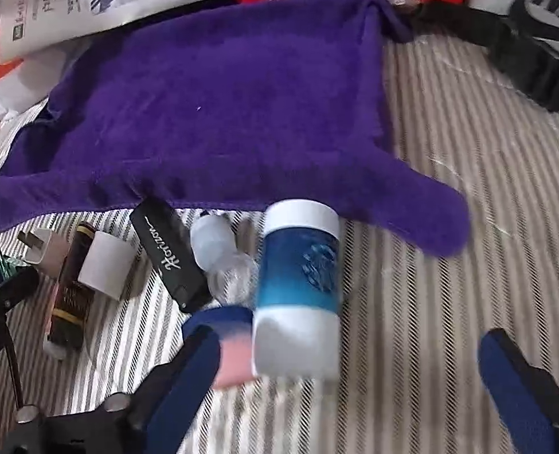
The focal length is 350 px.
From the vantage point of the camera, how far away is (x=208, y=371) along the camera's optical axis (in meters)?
0.100

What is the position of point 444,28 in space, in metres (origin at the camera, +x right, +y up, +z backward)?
(0.143, 0.189, -0.264)

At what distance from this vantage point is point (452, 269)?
155 mm

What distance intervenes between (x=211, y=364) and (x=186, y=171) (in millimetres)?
114

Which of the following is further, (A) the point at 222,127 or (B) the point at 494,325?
(A) the point at 222,127

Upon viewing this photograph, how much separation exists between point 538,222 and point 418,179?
0.263 feet

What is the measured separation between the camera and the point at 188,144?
241 mm

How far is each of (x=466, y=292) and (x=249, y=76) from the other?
0.745ft

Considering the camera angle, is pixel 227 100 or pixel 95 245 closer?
pixel 95 245

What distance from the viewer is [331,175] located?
163 millimetres

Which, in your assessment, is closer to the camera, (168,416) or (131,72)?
(168,416)

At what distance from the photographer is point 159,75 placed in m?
0.309

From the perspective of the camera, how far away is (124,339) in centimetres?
18.0

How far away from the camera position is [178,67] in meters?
0.308

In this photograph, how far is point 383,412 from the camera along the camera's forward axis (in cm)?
13.1

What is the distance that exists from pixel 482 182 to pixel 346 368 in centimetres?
12.9

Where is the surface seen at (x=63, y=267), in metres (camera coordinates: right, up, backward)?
(-0.140, -0.024, -0.194)
